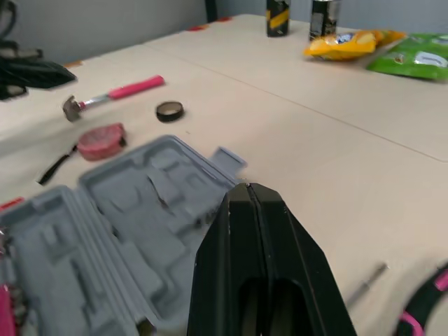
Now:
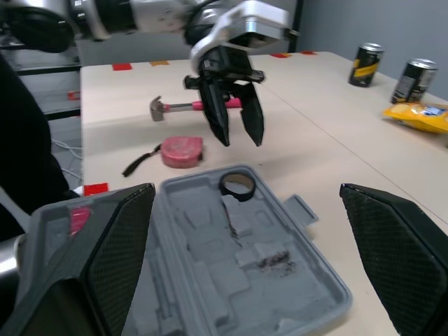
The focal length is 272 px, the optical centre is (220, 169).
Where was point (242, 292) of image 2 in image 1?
[178, 258]
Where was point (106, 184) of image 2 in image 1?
[20, 199]
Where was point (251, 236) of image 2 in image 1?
[183, 202]
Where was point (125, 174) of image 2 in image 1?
[41, 182]
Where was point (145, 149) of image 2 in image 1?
[62, 151]
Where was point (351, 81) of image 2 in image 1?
[269, 34]
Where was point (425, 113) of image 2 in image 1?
[338, 42]
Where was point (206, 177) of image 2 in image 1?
[129, 159]
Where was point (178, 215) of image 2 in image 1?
[102, 205]
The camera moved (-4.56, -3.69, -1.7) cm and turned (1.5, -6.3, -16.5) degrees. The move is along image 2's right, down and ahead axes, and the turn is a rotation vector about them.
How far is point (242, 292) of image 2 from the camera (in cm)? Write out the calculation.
In image 1: (178, 258)
Lens distortion: small
Corrected for the turn = (178, 258) rotated by (-1.5, 6.3, 16.5) degrees = (183, 253)
Shift in x = 183 - 242 = -59 px
Pixels from centre = 183 - 220 = -37 px
Depth = (focal length * move right - pixels from centre * move ahead) / shift = (272 * (-4.56) - (-37) * (-1.7)) / (-59) = (-1240.32 - 62.9) / (-59) = -1303.22 / (-59) = 22.1 cm
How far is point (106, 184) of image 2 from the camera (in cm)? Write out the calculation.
In image 1: (20, 199)
Lens distortion: small
Corrected for the turn = (20, 199) rotated by (-1.5, 6.3, 16.5) degrees = (61, 154)
Shift in x = 61 - 106 = -45 px
Pixels from centre = 61 - 220 = -159 px
Depth = (focal length * move right - pixels from centre * move ahead) / shift = (272 * (-4.56) - (-159) * (-1.7)) / (-45) = (-1240.32 - 270.3) / (-45) = -1510.62 / (-45) = 33.6 cm
